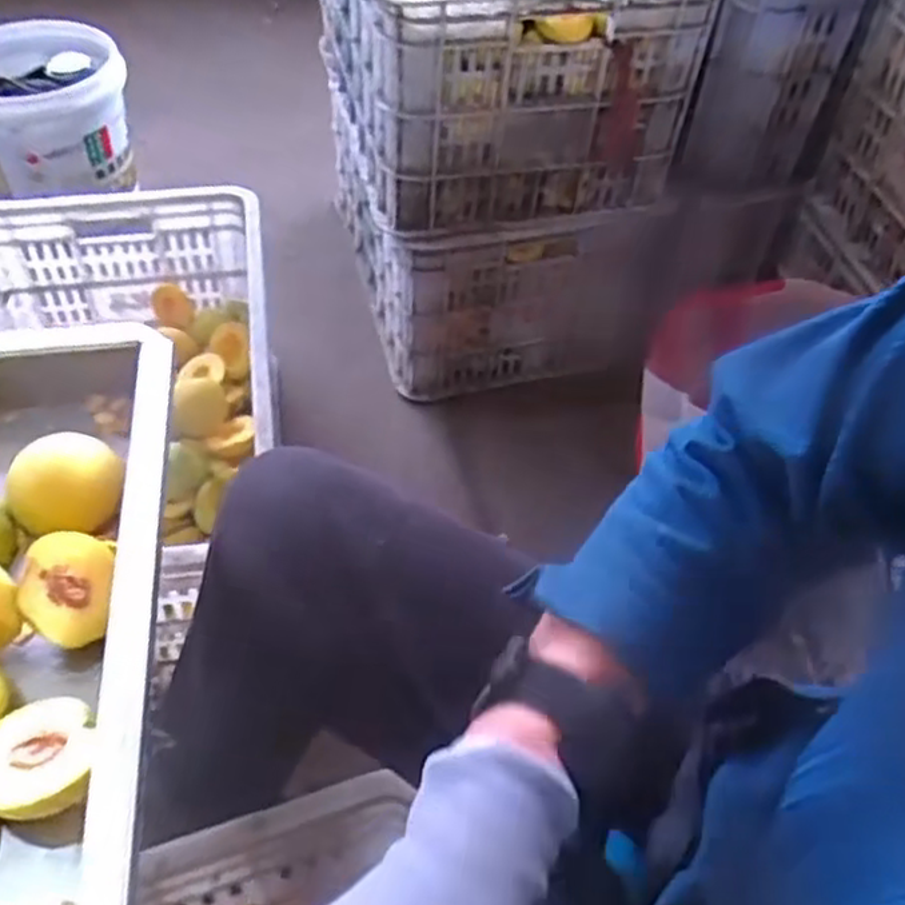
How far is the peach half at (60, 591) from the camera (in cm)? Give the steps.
Edge pixels: (65, 531), (65, 650)
Real size ≈ 6.8 cm
Apparent size = 650 − 531 = 119 px
Focal length ≈ 870 px
Distance from the camera = focal length × real size / apparent size = 870 × 6.8 / 119 = 49.7 cm
